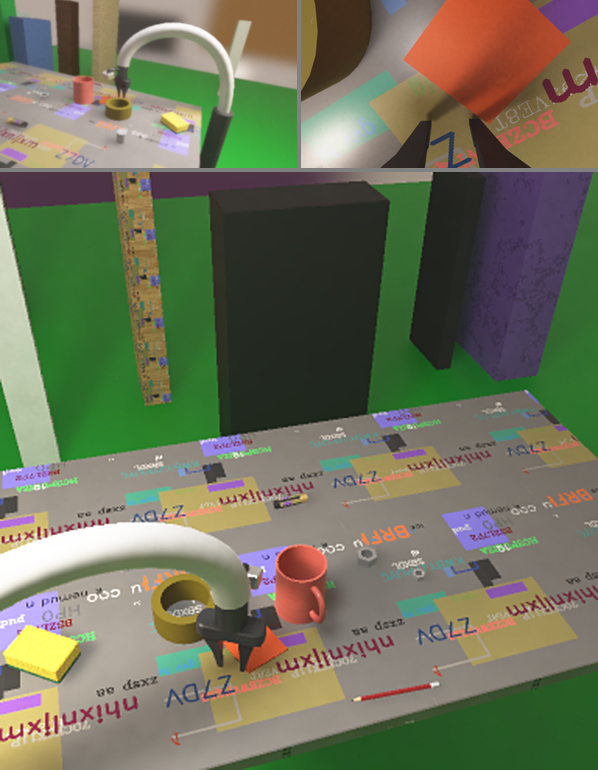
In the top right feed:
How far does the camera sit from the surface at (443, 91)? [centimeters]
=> 12.5 centimeters.
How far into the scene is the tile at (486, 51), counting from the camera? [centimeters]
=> 11.3 centimeters.
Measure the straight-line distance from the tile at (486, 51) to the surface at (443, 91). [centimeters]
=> 3.9 centimeters.
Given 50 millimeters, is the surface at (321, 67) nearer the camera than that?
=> Nope.
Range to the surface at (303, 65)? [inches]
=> 2.8 inches.
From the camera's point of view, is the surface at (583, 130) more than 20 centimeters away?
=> Nope.
